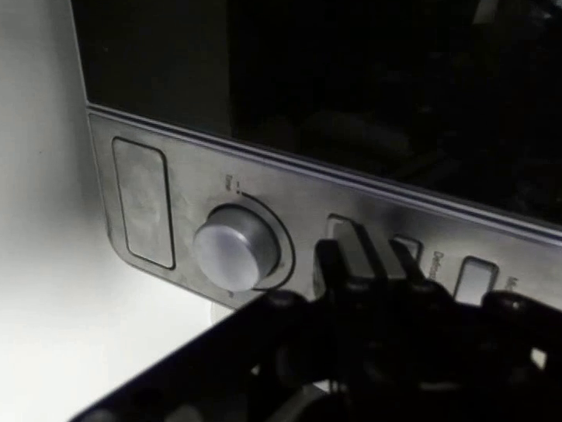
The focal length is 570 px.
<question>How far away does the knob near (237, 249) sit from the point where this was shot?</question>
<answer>19.4 cm</answer>
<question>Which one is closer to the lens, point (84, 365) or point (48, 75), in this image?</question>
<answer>Point (48, 75)</answer>
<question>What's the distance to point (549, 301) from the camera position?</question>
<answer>15.4 cm</answer>
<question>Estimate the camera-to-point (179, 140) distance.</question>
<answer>19.5 cm</answer>
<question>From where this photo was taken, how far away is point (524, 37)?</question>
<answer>12.6 cm</answer>
